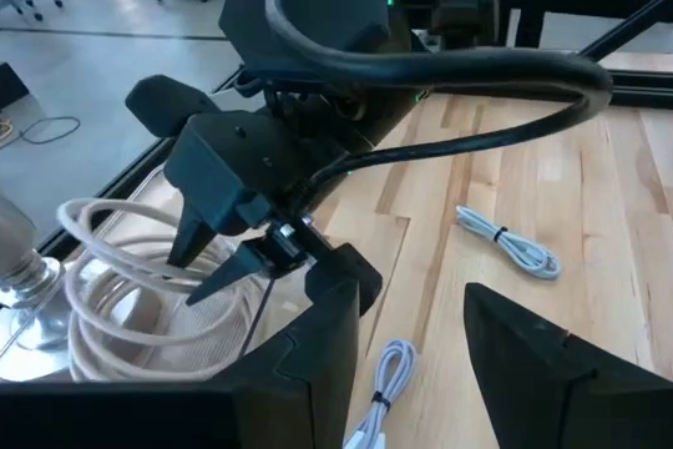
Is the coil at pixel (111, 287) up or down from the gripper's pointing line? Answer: down
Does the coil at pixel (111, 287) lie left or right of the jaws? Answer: left
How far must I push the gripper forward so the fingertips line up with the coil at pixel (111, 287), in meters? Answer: 0.216
